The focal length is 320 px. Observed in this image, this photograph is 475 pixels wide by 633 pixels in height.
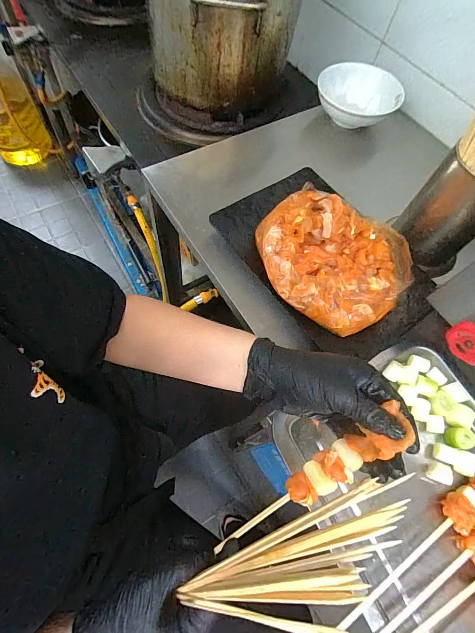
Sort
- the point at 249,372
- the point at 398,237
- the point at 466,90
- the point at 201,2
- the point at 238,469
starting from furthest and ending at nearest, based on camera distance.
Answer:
the point at 238,469 > the point at 466,90 > the point at 201,2 > the point at 398,237 > the point at 249,372

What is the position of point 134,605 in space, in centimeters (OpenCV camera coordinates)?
(-9.0, 25.0, 27.0)

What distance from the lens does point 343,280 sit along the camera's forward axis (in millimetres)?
418

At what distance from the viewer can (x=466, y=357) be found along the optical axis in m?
0.37

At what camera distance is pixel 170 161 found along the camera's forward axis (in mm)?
565

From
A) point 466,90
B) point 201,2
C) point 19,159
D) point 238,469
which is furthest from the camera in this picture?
point 19,159

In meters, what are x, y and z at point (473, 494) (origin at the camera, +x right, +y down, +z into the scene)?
(0.256, 0.195, 0.368)

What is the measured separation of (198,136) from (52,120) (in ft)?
3.64

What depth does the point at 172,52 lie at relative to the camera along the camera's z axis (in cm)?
57.7

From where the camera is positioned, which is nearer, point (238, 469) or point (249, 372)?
point (249, 372)

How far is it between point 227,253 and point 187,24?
0.40 m

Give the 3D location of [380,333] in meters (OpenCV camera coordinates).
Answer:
(0.187, 0.022, 0.436)

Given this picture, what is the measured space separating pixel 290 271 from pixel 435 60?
0.60 m

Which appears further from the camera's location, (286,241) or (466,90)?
(466,90)

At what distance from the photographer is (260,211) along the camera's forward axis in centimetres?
51.4

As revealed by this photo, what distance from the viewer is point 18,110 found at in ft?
4.68

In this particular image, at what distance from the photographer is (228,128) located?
0.71 metres

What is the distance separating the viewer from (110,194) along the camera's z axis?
1.20 metres

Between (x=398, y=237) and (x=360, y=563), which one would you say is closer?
(x=360, y=563)

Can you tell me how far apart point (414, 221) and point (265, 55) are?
0.42 m

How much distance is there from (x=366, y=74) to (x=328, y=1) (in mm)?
272

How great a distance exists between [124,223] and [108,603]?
114.7 cm

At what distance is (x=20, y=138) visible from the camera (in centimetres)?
137.4
